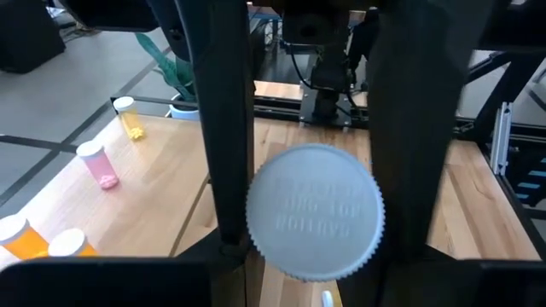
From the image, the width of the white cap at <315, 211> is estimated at 3.1 centimeters.
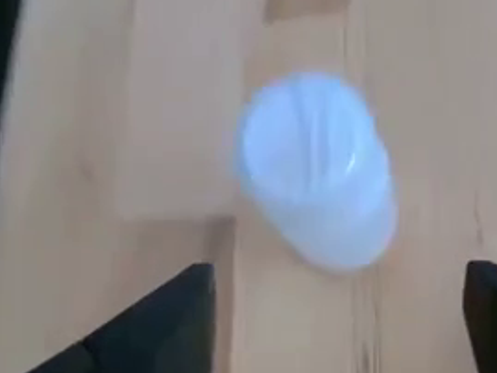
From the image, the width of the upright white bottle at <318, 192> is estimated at 3.0 centimeters.
